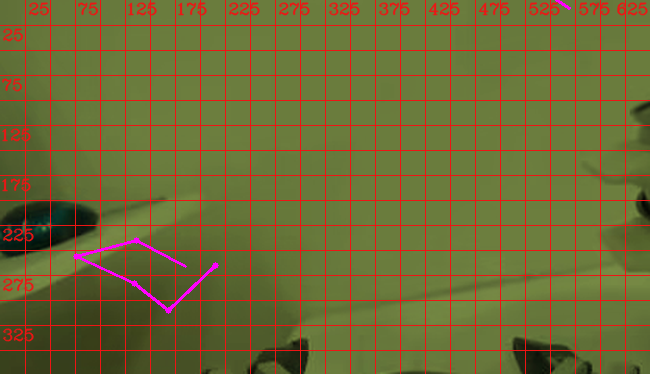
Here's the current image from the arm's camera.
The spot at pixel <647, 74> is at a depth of 58.3 centimeters.
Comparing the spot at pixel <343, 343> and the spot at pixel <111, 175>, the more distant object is the spot at pixel <111, 175>.
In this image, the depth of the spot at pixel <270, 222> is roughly 72.6 centimeters.
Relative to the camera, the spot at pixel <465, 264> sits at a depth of 67.4 centimeters.
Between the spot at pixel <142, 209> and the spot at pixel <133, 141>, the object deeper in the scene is the spot at pixel <133, 141>.
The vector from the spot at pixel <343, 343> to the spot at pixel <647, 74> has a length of 48.9 centimeters.
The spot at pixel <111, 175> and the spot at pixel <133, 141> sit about 6.2 centimeters from each other.
